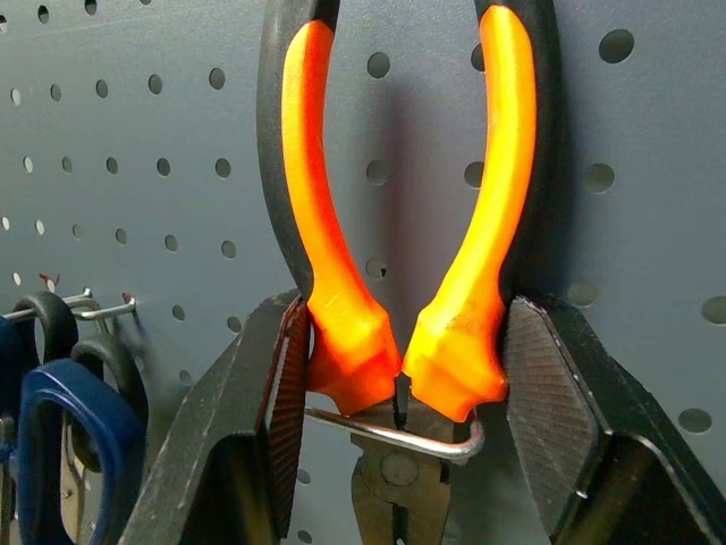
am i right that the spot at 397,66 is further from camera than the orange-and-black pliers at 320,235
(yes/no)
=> Yes
